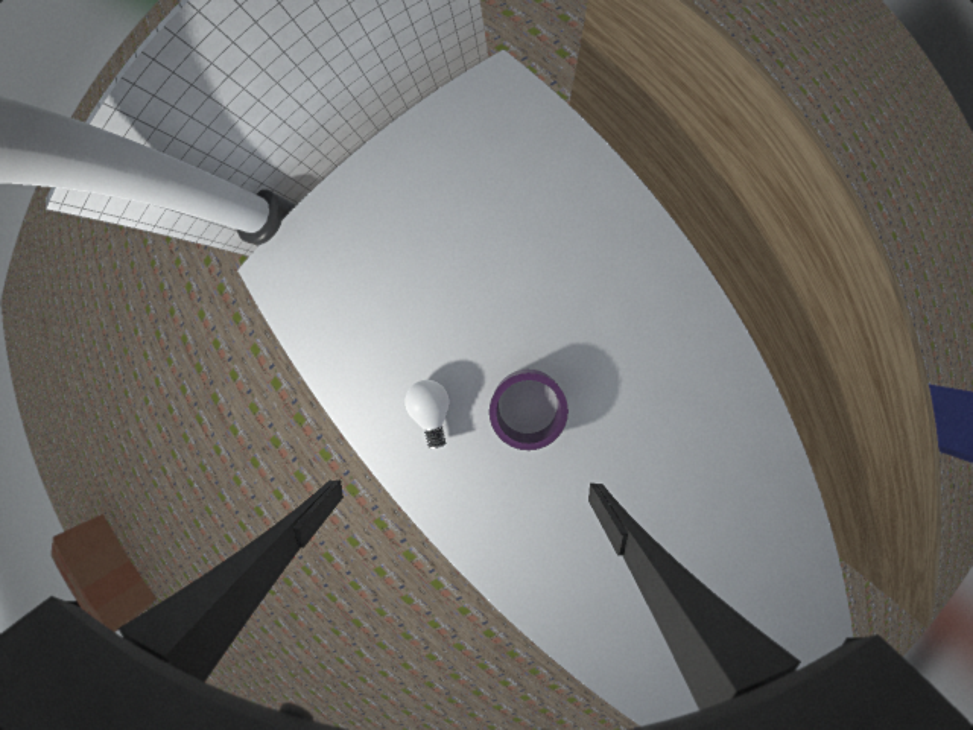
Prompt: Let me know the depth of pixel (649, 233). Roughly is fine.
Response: 18 inches.

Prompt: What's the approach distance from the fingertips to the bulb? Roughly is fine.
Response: 12 inches.

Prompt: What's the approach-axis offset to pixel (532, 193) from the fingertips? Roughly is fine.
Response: 14 inches.

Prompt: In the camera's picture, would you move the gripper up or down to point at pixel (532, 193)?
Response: Up.

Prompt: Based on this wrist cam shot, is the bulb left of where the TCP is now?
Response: Yes.

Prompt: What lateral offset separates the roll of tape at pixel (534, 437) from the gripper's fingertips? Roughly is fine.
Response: Right 3 inches.

